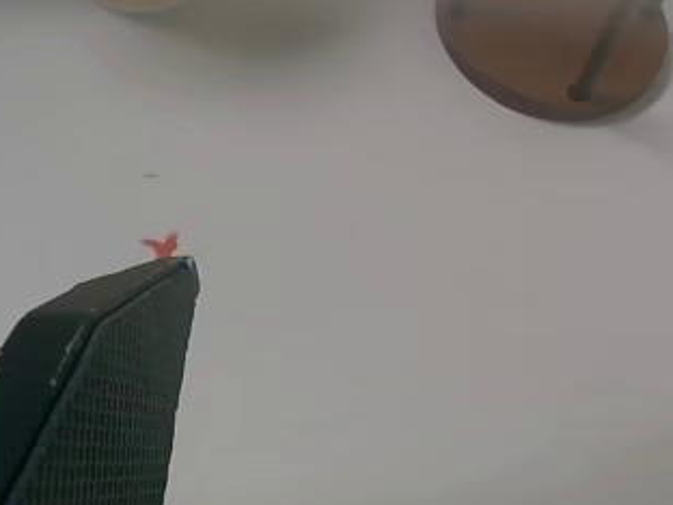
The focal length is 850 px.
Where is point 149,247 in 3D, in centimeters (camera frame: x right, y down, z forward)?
(-6.6, -0.2, 31.0)

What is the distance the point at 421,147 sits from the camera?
0.336 meters

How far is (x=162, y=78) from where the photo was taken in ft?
1.118

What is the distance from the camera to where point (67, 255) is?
12.03 inches

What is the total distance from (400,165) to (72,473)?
0.886 ft

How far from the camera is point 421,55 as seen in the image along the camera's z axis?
356 millimetres

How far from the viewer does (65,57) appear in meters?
0.343

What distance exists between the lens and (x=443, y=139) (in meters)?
0.339

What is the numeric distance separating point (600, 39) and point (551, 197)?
82 millimetres

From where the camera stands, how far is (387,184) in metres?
0.327

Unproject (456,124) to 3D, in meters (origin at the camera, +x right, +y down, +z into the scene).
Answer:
(0.049, -0.052, 0.343)

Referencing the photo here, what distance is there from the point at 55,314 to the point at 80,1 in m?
0.309

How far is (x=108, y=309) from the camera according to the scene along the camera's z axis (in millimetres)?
80

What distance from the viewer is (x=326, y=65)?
1.143 feet

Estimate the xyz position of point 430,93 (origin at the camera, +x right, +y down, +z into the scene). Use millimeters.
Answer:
(39, -66, 348)
